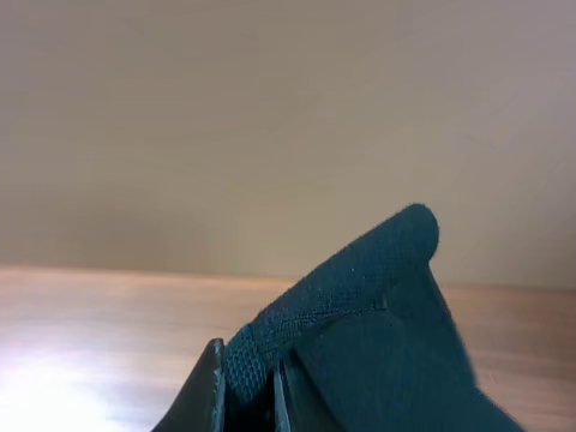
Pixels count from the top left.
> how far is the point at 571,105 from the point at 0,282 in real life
~0.814 m
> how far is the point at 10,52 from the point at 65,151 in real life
~0.123 m
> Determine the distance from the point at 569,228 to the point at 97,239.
~0.629 m
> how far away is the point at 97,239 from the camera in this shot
~0.569 m
